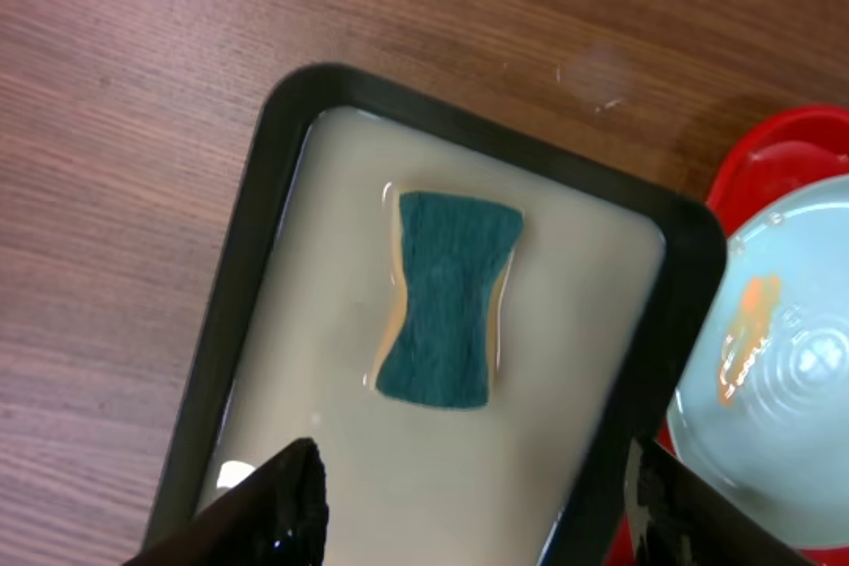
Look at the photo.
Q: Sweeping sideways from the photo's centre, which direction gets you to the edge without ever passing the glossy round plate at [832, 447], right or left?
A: left
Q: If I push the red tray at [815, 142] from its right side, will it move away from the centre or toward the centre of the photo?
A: toward the centre
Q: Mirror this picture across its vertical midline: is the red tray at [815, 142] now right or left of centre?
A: left
